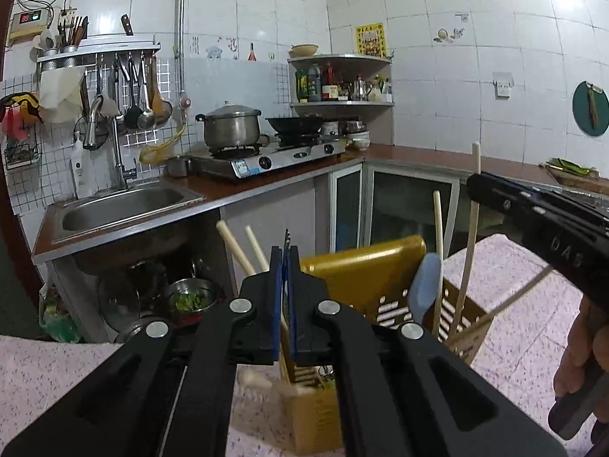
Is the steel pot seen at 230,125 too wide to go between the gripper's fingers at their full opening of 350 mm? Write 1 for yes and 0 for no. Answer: 0
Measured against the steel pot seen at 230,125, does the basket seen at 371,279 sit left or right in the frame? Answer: right
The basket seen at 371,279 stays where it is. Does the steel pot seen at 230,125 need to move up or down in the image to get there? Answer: down
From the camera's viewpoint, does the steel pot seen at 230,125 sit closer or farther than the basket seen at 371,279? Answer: farther
